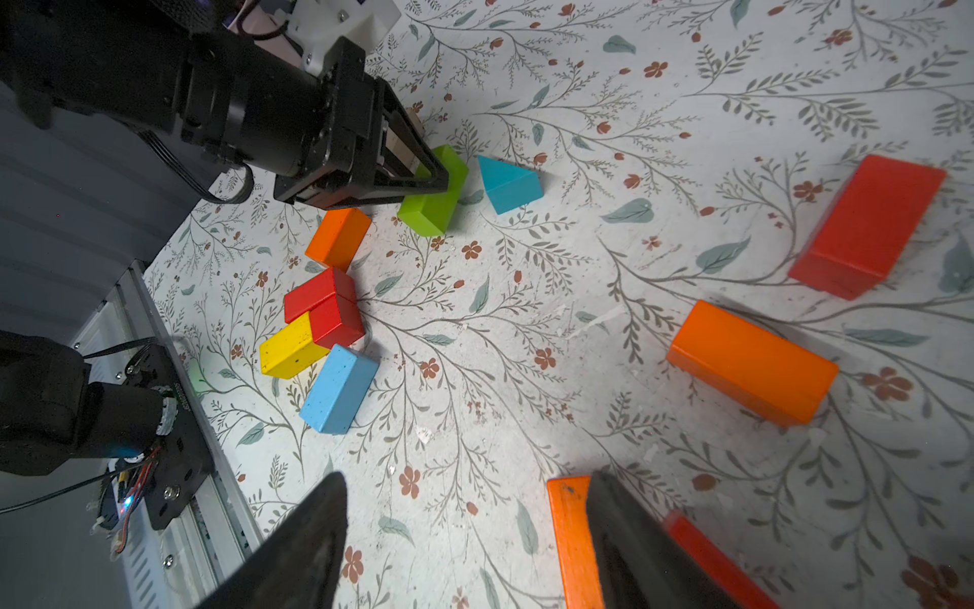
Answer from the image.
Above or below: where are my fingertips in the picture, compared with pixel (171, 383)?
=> below
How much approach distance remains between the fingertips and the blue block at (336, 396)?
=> 13.2 centimeters
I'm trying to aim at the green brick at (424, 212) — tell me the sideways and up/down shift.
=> 3.7 centimeters left, 2.8 centimeters up
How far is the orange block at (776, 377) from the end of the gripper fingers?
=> 15.5 centimeters
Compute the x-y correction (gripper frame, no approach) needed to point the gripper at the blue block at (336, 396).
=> 10.1 centimeters left, 8.5 centimeters down
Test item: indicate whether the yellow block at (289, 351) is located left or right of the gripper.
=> left
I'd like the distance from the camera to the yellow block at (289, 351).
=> 28.7 centimeters
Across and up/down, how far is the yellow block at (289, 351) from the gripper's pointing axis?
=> 15.5 centimeters left, 7.8 centimeters down
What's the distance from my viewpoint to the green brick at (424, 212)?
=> 25.3 centimeters
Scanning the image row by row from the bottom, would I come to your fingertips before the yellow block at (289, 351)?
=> yes
